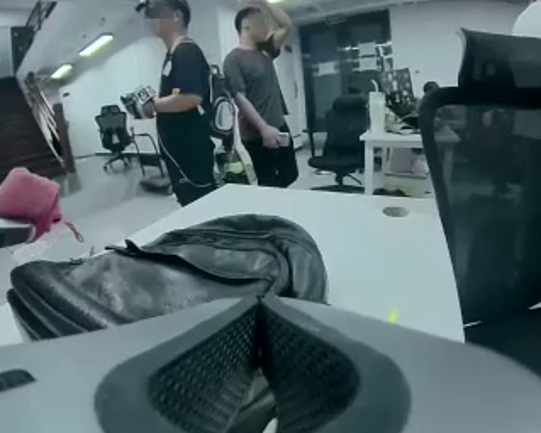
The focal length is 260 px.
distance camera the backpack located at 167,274 Looks like 23.9 centimetres.
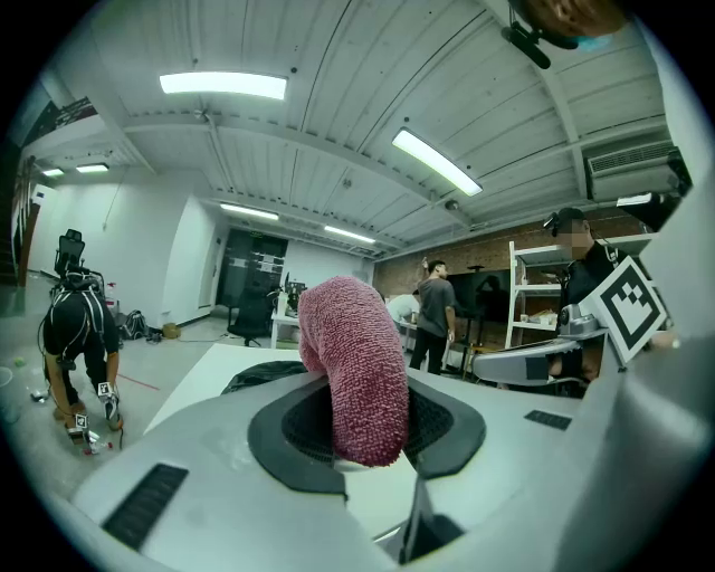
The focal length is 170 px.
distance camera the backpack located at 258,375 Looks like 40.9 centimetres.
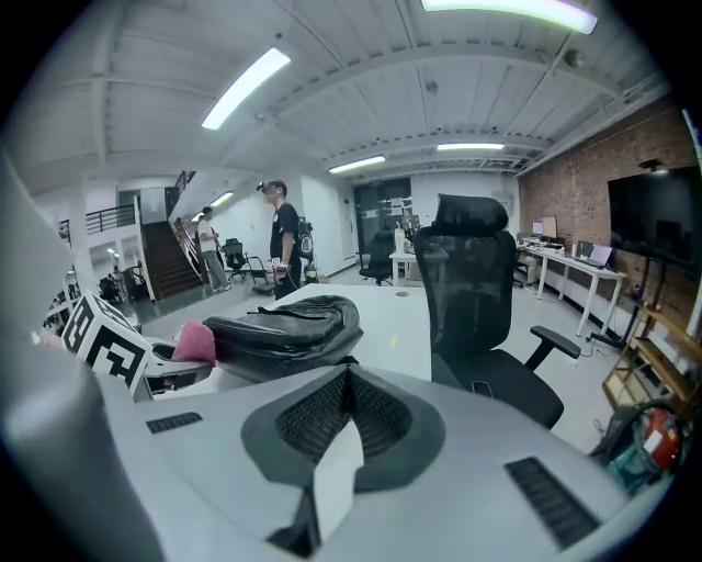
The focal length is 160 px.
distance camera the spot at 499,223 Looks like 53.7 centimetres.
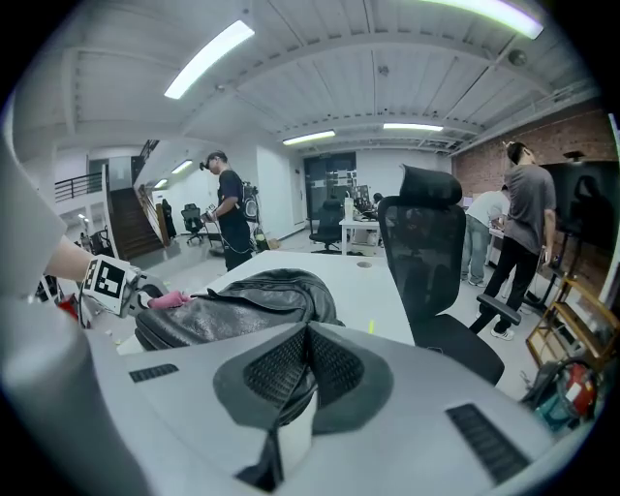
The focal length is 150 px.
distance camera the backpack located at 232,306 Looks like 20.5 centimetres.
